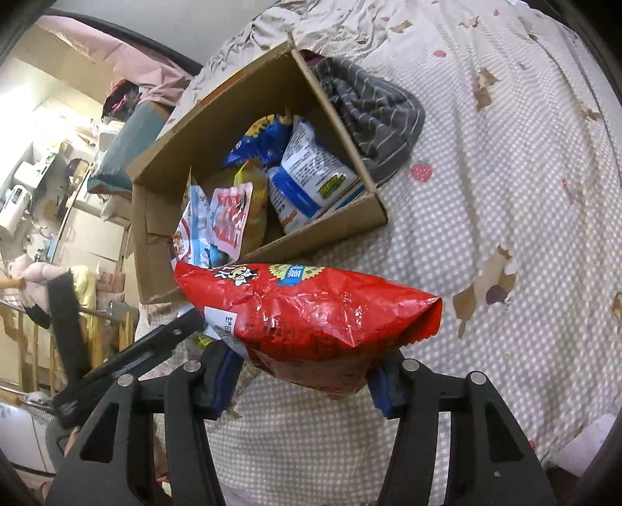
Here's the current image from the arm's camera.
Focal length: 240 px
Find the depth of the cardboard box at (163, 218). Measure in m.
0.314

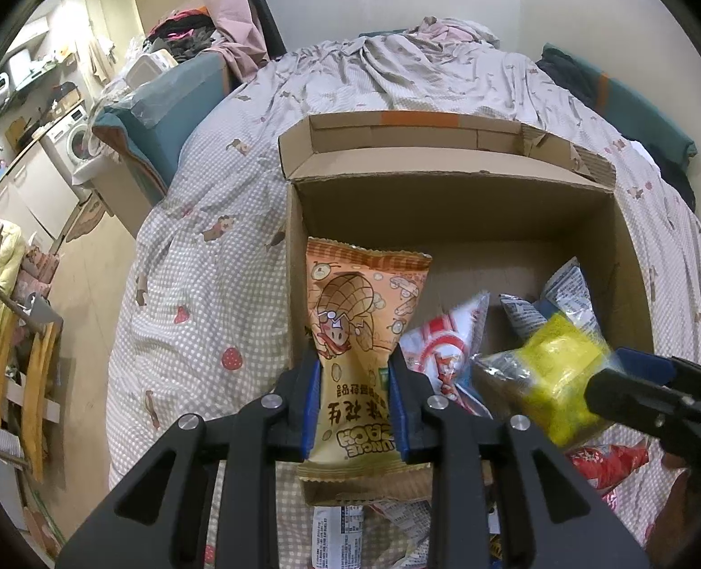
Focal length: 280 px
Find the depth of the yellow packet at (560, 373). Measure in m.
0.127

